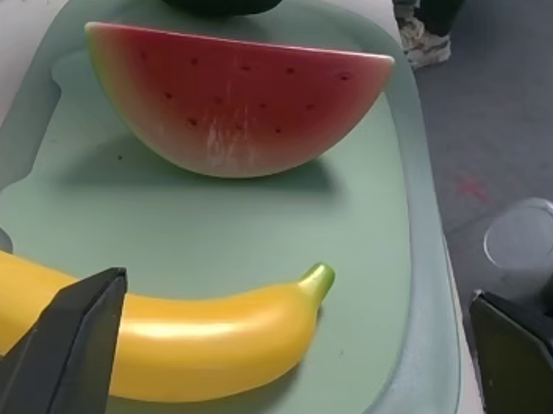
[request] Before I do anything, I need to know how wide the watermelon at pixel (235, 110) is. Give it in centimeters. Leave out the unit.
[reply] 6.1
[request] The watermelon at pixel (235, 110): how long? Give it in centimeters. Leave out the unit.
[reply] 10.9
[request] Could you work out the distance between the watermelon at pixel (235, 110) and the mint green plate at pixel (71, 196)? Give it in centimeters. Leave out the unit.
[reply] 8.4
[request] Is the watermelon at pixel (235, 110) or the banana at pixel (186, 352) the nearer one?
[reply] banana
[request] Let me know the depth of the mint green plate at pixel (71, 196). Give it in centimeters. Leave out the unit.
[reply] 28.0
